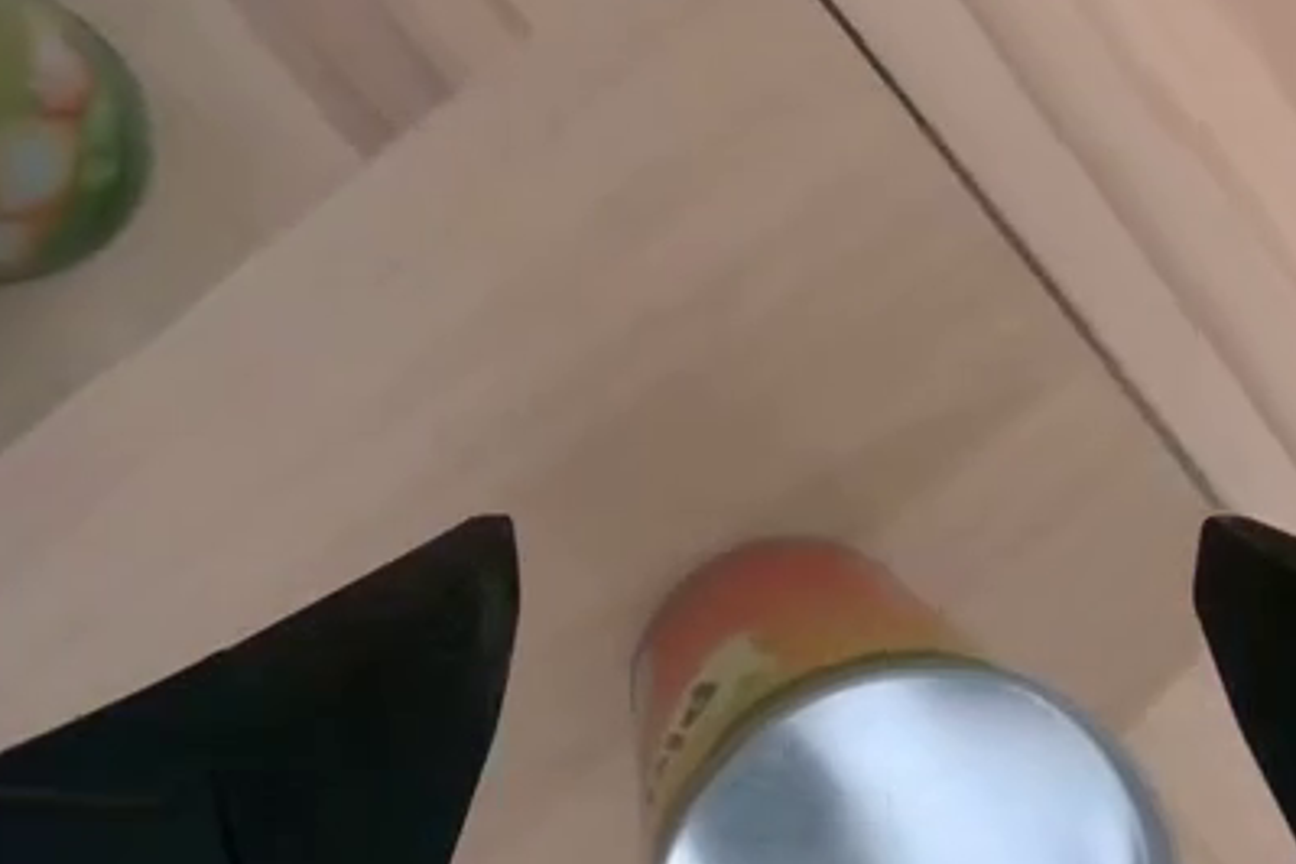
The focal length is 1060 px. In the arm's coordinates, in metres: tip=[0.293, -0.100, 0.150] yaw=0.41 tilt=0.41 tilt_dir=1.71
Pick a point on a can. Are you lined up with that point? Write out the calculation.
Can: at (894, 807)
Where the gripper would land: (765, 480)
Error right in the image ≈ 0.005 m
Error up in the image ≈ -0.032 m
Image right, in the arm's axes = (cos(yaw), sin(yaw)) = (cos(0.41), sin(0.41)) = (0.917, 0.399)
Image up, in the arm's axes = (-sin(yaw), cos(yaw)) = (-0.399, 0.917)
Move = error right × image right + error up × image up = 0.005 × (0.917, 0.399) + (-0.032) × (-0.399, 0.917) = (0.017, -0.027) m
Goal = tip + move = (0.293, -0.100) + (0.017, -0.027) = (0.310, -0.127) m
Distance to move = √(0.017² + (-0.027)²) = 0.032 m
Lined up (within 0.02 m)? 0.032 ≥ 0.02, so no
